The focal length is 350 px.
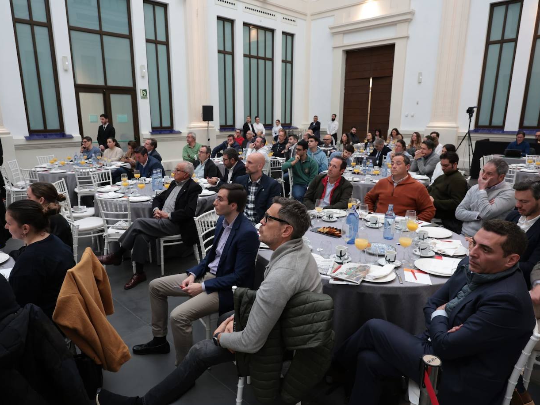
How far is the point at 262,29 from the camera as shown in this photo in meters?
13.1

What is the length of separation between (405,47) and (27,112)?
11391 millimetres

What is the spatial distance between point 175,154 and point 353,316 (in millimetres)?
9784

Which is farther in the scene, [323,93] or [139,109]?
[323,93]

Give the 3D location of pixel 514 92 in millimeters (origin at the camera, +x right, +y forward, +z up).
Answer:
(6820, 9892, 3080)

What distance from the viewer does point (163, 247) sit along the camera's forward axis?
4522mm

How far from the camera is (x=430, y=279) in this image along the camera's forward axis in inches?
86.4

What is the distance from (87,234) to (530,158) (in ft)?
26.4

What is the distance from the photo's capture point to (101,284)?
82.8 inches

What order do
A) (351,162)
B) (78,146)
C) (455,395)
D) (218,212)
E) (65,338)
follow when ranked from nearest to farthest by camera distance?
(455,395) < (65,338) < (218,212) < (351,162) < (78,146)

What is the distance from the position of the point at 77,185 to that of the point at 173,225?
297 centimetres

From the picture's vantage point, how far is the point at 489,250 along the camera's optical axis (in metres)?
1.65

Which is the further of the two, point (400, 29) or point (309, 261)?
point (400, 29)

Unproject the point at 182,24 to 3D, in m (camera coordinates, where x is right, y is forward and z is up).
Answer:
(-2.69, 10.62, 5.50)

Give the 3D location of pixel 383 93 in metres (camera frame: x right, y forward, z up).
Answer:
(4.20, 13.03, 4.05)

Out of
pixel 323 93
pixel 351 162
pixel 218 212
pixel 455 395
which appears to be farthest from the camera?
pixel 323 93

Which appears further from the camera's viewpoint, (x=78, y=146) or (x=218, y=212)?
(x=78, y=146)

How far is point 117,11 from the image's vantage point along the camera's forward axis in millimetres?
9354

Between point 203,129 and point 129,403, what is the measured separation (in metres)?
10.2

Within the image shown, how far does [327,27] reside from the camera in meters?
13.7

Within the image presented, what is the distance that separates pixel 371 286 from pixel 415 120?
11.1 m

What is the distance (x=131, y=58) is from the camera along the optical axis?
989cm

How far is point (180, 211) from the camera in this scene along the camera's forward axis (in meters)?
3.78
